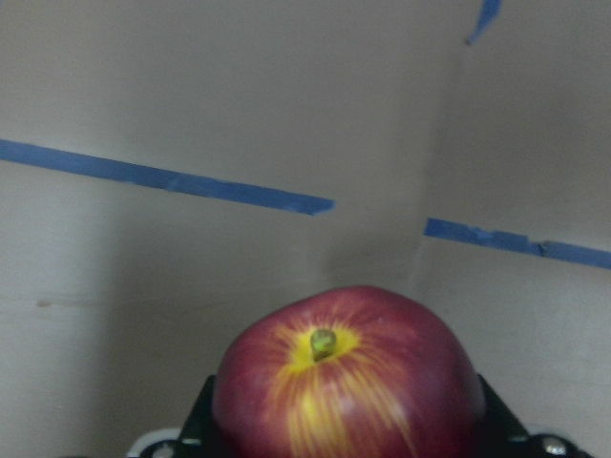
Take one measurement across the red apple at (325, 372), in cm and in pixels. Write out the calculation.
Real size ≈ 7.9 cm
Edges: (218, 372), (474, 372)
Apparent size = 474 - 218 = 256 px
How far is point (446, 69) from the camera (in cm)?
23.0
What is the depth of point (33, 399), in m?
0.227
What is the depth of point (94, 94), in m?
0.216
